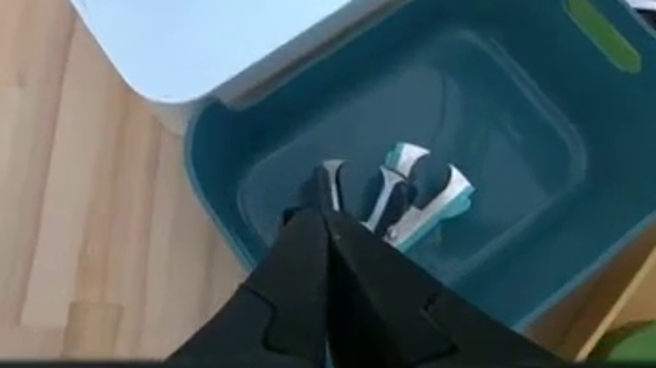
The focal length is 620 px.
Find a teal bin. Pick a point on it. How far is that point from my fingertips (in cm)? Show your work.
Where the fingertips would meet: at (327, 244), depth ≈ 11.0 cm
Teal bin: at (512, 73), depth ≈ 34.1 cm
Ahead = object depth - fingertip depth = 34.1 - 11.0 = 23.1 cm
Right of the fingertips ≈ 12.5 cm
Down from the fingertips ≈ -5.5 cm
Total distance = √(ahead² + right² + down²) = √(23.1² + 12.5² + (-5.5)²) = 26.8 cm
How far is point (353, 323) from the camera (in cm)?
8.0
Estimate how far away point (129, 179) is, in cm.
32.6
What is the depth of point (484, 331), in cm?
6.4
